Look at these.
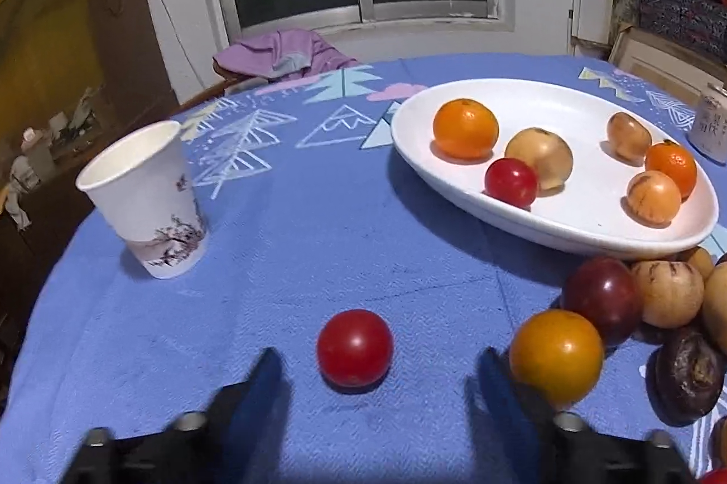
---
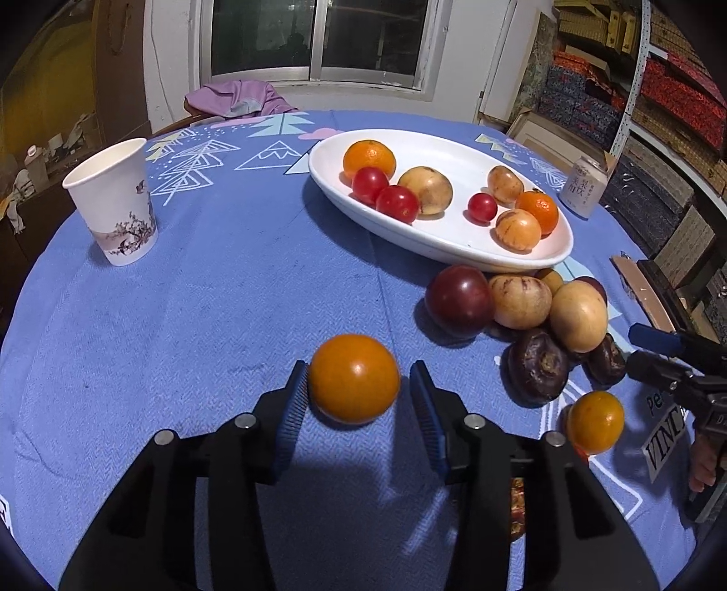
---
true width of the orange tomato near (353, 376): 3.6 centimeters
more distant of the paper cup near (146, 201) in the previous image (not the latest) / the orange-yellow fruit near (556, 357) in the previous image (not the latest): The paper cup
